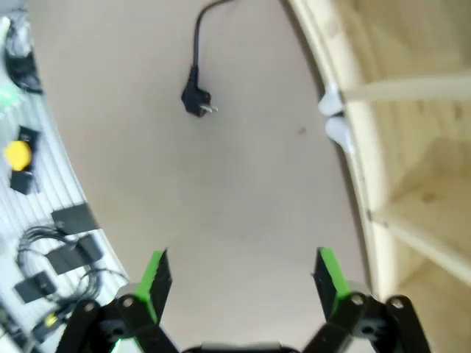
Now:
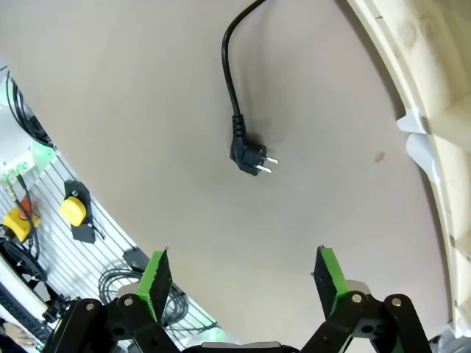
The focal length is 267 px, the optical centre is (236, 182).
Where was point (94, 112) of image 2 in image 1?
[82, 46]
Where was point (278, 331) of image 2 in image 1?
[193, 305]
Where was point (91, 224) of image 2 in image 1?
[31, 174]
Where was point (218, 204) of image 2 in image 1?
[159, 143]
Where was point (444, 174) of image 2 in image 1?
[356, 140]
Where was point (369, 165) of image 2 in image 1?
[292, 135]
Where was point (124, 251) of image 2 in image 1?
[53, 209]
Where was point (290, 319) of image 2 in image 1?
[206, 291]
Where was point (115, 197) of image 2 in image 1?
[72, 122]
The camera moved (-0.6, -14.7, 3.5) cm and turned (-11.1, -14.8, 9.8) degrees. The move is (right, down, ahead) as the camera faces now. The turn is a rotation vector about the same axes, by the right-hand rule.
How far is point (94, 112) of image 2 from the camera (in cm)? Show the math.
Match in image 1: (82, 46)
Lens distortion: too large to triangulate
Estimated depth ≈ 30.3 cm
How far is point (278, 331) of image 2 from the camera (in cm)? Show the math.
Match in image 1: (193, 305)
Lens distortion: too large to triangulate
Estimated depth ≈ 44.6 cm
